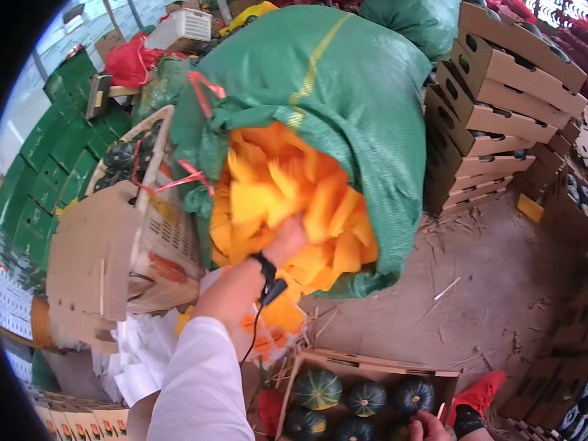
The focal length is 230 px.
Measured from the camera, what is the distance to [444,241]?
0.56 m

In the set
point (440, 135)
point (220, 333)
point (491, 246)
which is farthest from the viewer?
point (491, 246)

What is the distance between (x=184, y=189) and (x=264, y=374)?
592mm

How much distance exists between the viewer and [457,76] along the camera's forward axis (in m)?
0.34

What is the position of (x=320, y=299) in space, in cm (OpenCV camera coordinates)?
(6.8, 21.5, 58.2)

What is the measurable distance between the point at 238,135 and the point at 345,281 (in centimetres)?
43.5

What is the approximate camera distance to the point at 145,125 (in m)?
0.70

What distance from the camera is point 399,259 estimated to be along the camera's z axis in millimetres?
399

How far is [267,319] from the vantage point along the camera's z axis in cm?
58.6

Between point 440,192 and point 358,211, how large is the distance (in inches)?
12.44

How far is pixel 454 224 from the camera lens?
1.881 feet

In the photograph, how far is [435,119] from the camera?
455 millimetres

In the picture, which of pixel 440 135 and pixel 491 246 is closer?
pixel 440 135

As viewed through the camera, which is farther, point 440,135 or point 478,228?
point 478,228

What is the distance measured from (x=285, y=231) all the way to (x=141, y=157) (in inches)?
20.92

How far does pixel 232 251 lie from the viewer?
0.57 m

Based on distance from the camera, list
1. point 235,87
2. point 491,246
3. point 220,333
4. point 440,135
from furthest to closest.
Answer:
point 491,246 → point 440,135 → point 235,87 → point 220,333

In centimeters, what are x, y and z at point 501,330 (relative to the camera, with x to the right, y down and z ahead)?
(59.0, 32.3, 38.3)

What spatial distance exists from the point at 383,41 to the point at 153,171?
2.587 ft

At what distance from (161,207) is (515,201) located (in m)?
1.19

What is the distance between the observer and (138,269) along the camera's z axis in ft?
1.29

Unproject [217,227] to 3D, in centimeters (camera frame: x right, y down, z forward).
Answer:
(-19.7, 1.7, 55.4)
